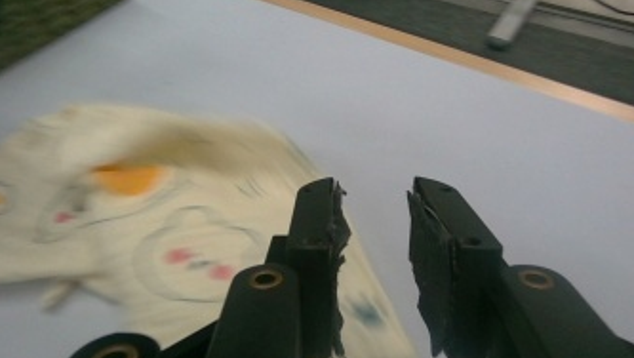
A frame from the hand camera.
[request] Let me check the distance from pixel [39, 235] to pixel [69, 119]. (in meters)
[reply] Approximately 0.093 m.
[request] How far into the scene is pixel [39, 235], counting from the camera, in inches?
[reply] Depth: 10.4 in.
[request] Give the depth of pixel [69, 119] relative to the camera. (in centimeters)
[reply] The camera is 31.3 cm from pixel [69, 119].
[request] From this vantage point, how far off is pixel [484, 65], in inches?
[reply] About 12.9 in from the camera.
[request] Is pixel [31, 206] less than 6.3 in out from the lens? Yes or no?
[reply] no
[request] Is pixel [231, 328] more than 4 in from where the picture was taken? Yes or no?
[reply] no
